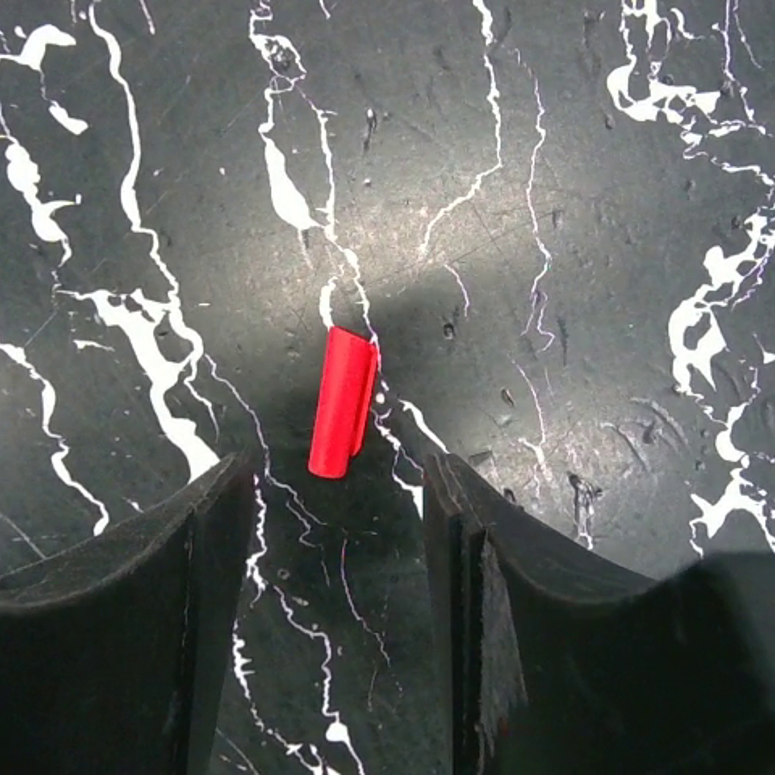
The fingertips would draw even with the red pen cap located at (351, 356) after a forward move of 4 cm.
